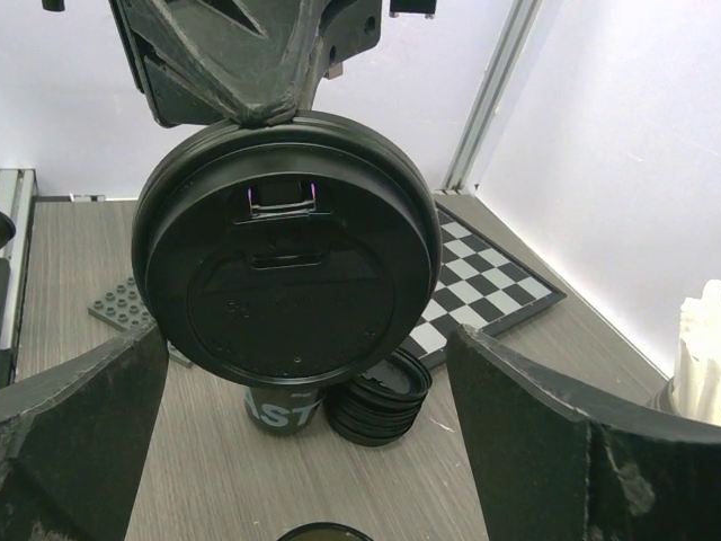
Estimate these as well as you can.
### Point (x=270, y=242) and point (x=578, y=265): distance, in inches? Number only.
28.5

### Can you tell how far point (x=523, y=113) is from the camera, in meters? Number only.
0.832

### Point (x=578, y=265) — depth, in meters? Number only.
0.757

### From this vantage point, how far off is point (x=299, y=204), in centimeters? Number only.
11.7

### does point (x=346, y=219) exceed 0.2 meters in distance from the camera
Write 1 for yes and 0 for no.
0

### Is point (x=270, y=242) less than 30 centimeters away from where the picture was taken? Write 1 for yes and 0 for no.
1

